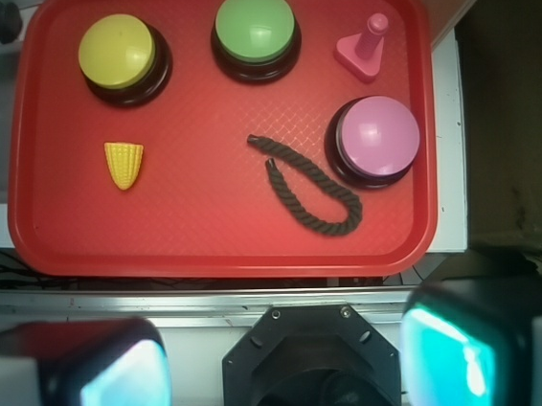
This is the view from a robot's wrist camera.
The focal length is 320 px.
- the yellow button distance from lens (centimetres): 27.0
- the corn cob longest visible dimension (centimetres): 4.3
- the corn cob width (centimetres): 2.8
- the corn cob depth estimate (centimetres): 28.4
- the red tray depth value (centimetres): 30.3
